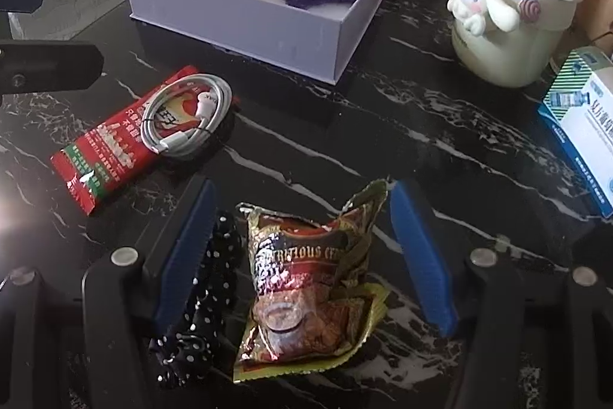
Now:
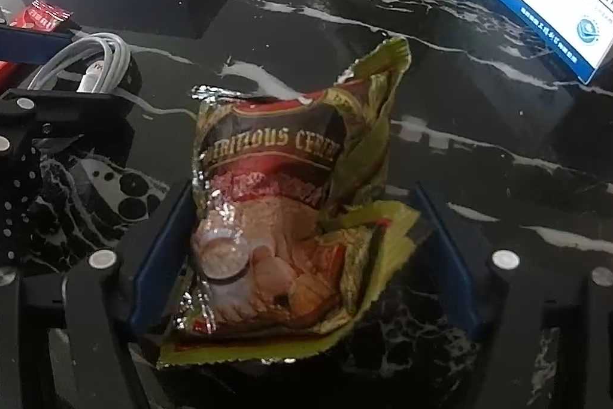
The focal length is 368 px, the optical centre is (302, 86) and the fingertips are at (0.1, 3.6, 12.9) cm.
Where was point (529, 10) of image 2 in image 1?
[581, 160]
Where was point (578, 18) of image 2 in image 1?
[612, 176]
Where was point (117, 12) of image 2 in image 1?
[280, 107]
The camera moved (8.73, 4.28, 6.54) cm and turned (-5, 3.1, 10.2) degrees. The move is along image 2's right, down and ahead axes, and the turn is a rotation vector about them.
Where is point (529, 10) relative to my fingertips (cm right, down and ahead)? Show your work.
Match in image 1: (581, 160)
Lens distortion: too large to triangulate
Depth by eye ≈ 17.8 cm
Right of the camera ≈ 13.0 cm
Down from the camera ≈ -4.3 cm
From the fingertips = (right, down, depth) - fingertips = (13.0, -4.3, 17.8) - (0.1, 3.6, 12.9) = (12.9, -7.9, 4.9) cm
Would the fingertips close on that exact spot? no
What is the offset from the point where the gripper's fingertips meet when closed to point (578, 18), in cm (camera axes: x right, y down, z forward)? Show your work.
Match in image 1: (612, 176)
Lens distortion: too large to triangulate
Depth by eye ≈ 14.6 cm
Right of the camera ≈ 14.0 cm
Down from the camera ≈ -3.4 cm
From the fingertips = (right, down, depth) - fingertips = (14.0, -3.4, 14.6) - (0.1, 3.6, 12.9) = (13.9, -7.0, 1.7) cm
Would the fingertips close on that exact spot? no
